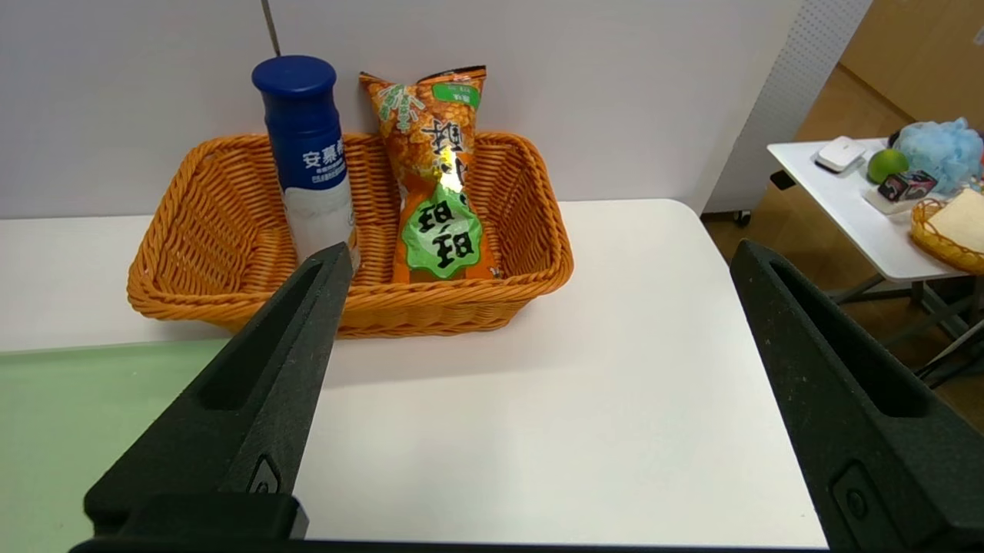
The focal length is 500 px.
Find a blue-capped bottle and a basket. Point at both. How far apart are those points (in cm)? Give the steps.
Blue-capped bottle: pixel (292, 77), depth: about 29.8 cm
Basket: pixel (217, 259), depth: about 40.0 cm
Offset across the image: about 14.6 cm
Depth offset = 40.0 - 29.8 = 10.2 cm
Distance = sqrt(offset across the image^2 + depth offset^2) = sqrt(14.6^2 + 10.2^2) = 17.8 cm
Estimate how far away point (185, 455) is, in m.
0.07
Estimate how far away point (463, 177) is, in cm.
37.9
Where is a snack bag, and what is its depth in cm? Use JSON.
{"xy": [425, 110], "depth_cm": 38.0}
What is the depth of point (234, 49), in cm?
37.8
